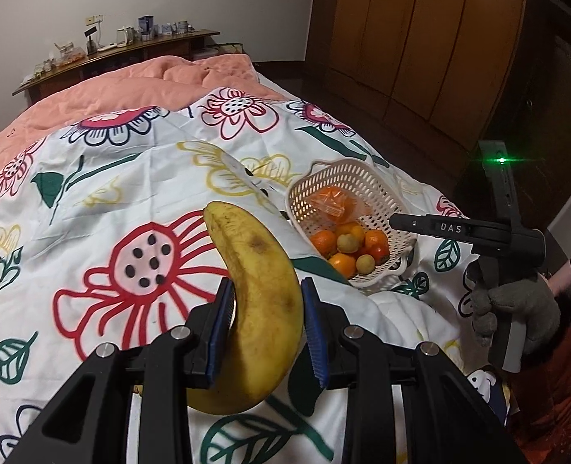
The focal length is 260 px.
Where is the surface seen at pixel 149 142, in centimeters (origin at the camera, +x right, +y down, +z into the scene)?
(-24.2, -16.1, 39.0)

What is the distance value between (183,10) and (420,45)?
2274 mm

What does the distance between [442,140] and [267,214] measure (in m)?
1.752

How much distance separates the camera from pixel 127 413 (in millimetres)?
54

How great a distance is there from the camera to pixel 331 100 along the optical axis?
221.5cm

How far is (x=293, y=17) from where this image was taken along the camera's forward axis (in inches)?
94.71

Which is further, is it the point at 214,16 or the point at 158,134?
the point at 214,16

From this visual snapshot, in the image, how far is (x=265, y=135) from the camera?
1.573 feet

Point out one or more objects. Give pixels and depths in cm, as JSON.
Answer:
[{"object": "banana", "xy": [257, 302], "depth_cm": 10.5}, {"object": "white basket", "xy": [355, 174], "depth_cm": 38.1}, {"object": "floral bedspread", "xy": [102, 207], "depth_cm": 22.8}]

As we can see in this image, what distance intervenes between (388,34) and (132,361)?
2.162 m

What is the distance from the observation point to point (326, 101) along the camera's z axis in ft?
7.490

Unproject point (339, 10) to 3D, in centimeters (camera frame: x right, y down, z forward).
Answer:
(52.8, -190.0, 155.4)

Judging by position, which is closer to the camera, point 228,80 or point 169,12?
point 228,80

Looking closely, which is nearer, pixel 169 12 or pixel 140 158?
pixel 140 158

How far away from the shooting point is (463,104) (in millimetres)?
1187

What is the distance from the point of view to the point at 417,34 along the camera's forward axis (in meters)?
1.180

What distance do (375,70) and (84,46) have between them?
267.7 cm

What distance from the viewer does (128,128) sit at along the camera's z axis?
0.371m
